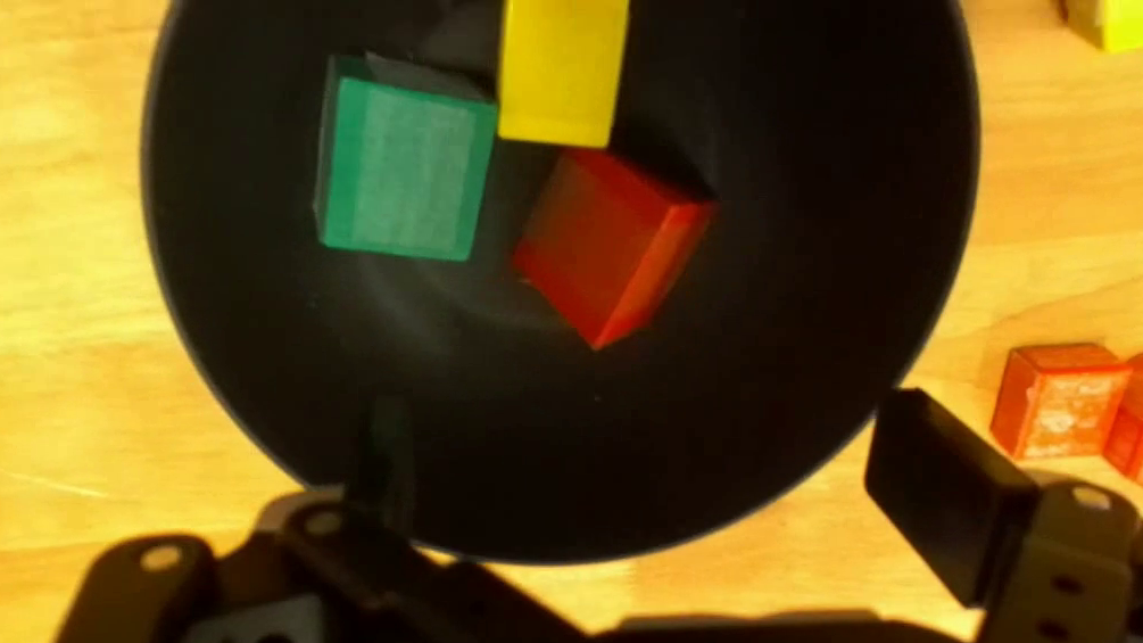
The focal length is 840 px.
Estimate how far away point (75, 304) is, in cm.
24.8
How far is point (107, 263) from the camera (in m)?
0.242
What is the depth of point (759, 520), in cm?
28.1
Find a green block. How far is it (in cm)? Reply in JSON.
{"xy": [408, 165], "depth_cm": 19.5}
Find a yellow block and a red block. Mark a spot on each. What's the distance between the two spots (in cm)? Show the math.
Yellow block: pixel (563, 68), depth ≈ 18.8 cm
Red block: pixel (609, 246), depth ≈ 21.5 cm
Offset across the image ≈ 3.7 cm
Depth offset = 21.5 − 18.8 = 2.7 cm
Distance = √(offset across the image² + depth offset²) = √(3.7² + 2.7²) = 4.6 cm
